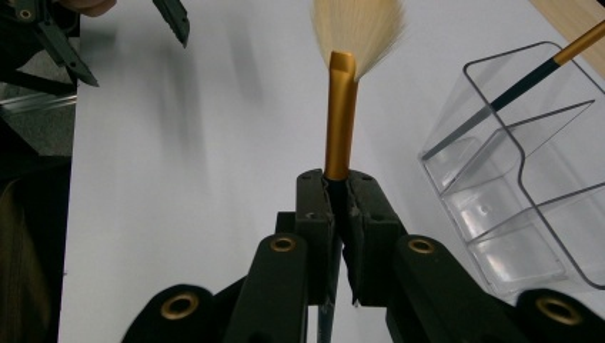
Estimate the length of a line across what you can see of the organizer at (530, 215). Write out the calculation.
Real size ~ 15.9 cm
Edges: (512, 52), (512, 296)
Size in the image = 296 - 52 = 244 px
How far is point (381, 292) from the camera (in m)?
0.075
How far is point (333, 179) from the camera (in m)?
0.095
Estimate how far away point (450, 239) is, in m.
0.234
